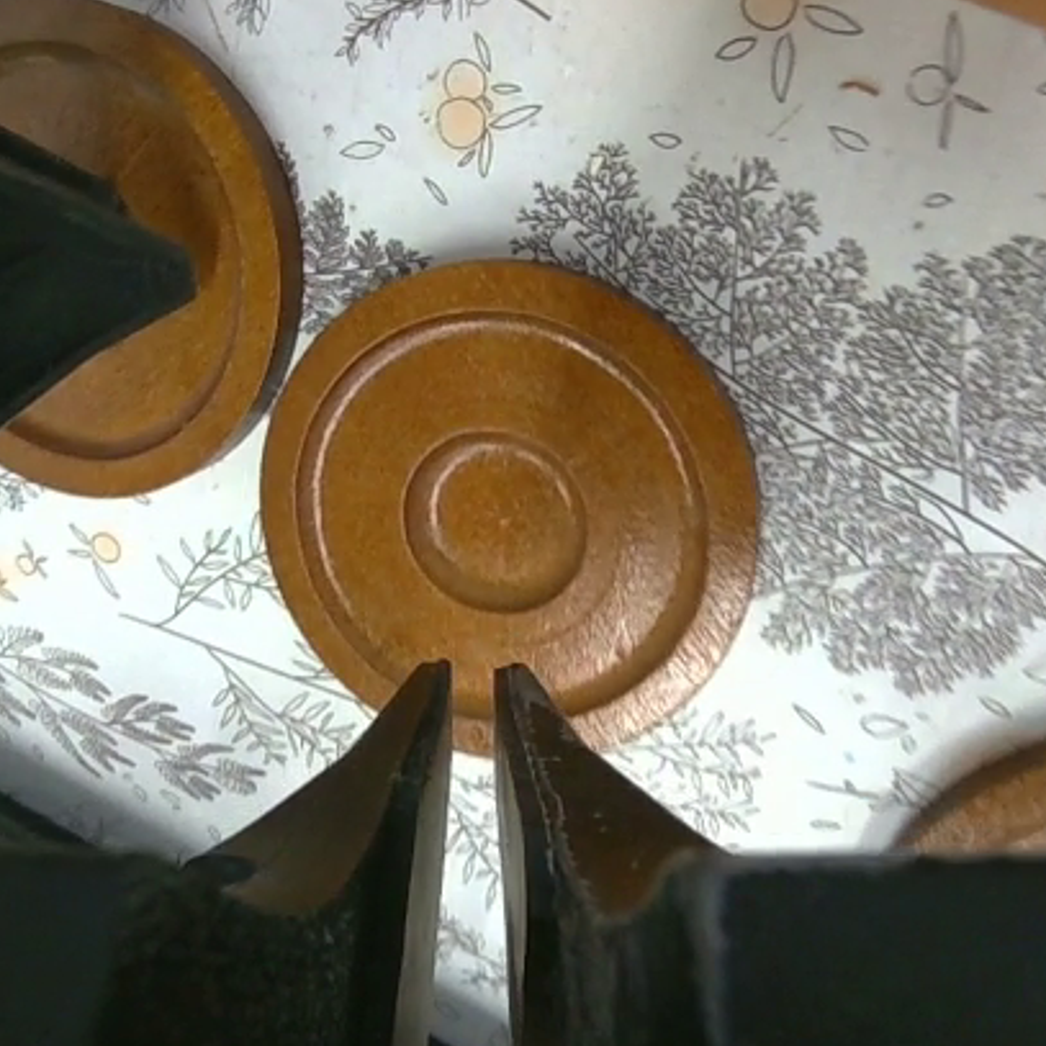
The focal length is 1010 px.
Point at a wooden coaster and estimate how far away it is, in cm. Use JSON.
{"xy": [510, 466], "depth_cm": 21.2}
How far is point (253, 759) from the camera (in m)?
0.268
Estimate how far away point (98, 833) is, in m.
0.295
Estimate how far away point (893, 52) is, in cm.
17.3
